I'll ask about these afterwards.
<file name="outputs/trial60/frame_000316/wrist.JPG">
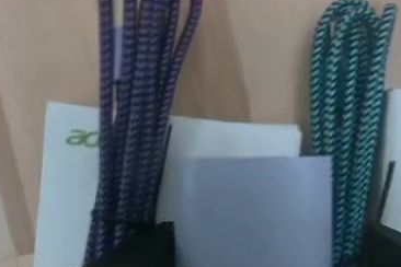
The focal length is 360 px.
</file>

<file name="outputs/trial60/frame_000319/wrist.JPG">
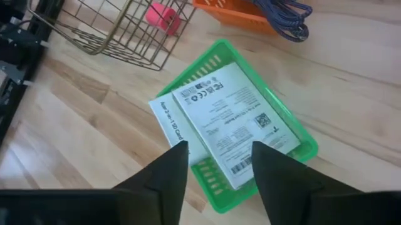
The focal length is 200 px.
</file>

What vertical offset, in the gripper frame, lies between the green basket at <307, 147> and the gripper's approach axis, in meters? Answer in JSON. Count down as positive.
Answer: {"down_m": 0.041}
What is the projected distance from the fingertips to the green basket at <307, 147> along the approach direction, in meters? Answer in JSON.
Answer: {"answer_m": 0.070}
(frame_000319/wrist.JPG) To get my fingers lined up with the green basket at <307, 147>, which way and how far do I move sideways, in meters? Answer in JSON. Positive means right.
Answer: {"right_m": 0.088}
